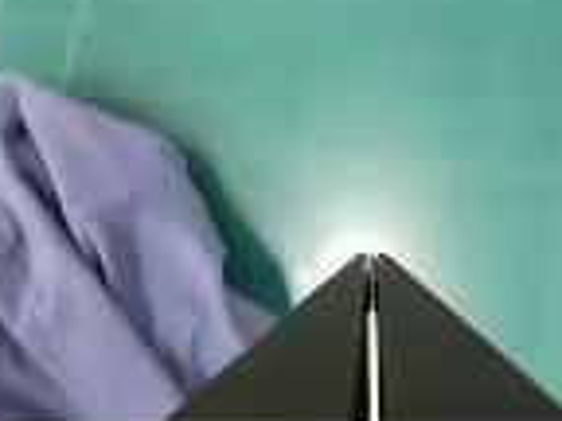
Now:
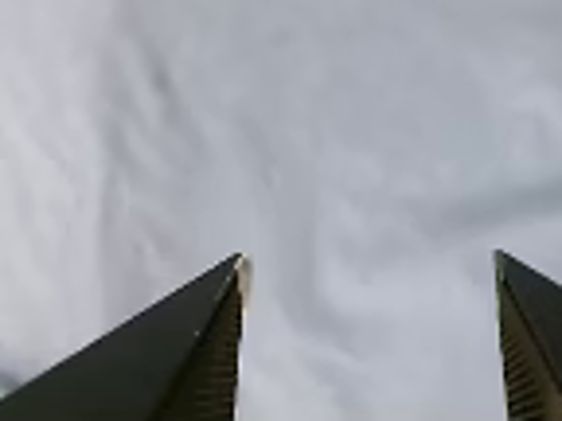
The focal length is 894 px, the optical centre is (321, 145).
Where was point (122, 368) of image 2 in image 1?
on the gripper
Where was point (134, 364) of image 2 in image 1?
on the gripper
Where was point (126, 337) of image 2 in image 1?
on the gripper
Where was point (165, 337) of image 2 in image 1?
on the gripper
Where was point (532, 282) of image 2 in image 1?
on the gripper
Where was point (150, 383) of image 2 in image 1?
on the gripper
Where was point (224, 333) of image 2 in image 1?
on the gripper
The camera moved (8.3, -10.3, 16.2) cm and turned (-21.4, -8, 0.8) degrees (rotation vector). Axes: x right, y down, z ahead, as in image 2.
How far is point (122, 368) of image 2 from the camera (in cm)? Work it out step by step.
Match in image 1: it moves with the camera, so can't triangulate
Estimated depth ~ 11.7 cm
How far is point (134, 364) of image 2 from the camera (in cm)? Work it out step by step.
Match in image 1: it moves with the camera, so can't triangulate
Estimated depth ~ 11.9 cm
